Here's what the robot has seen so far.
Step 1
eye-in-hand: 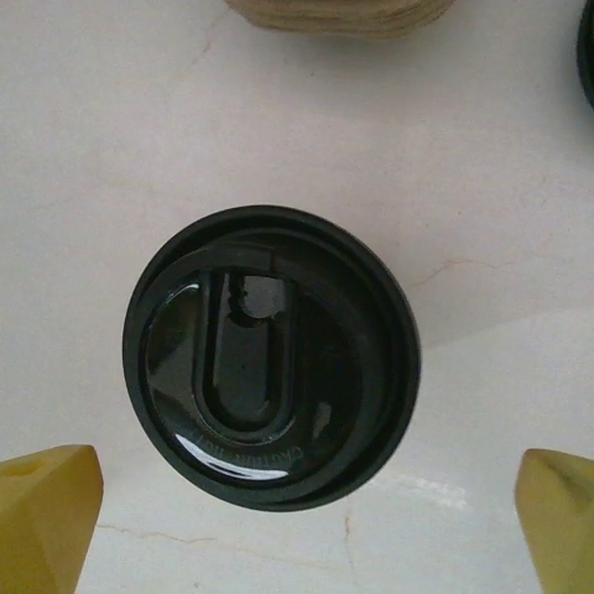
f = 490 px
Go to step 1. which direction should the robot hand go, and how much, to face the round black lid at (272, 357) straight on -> 0.9 cm to the left, 0.3 cm up
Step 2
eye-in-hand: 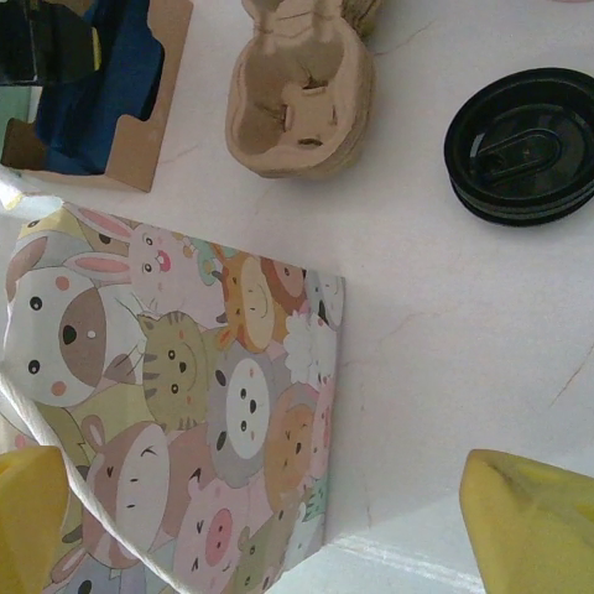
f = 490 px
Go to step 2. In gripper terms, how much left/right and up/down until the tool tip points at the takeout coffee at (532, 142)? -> 16.3 cm to the right, 2.5 cm up
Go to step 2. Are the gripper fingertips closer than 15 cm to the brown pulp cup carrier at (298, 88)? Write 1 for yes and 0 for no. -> 0
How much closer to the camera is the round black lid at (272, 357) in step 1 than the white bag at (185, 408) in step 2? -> 9.1 cm
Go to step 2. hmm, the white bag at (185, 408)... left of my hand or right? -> left
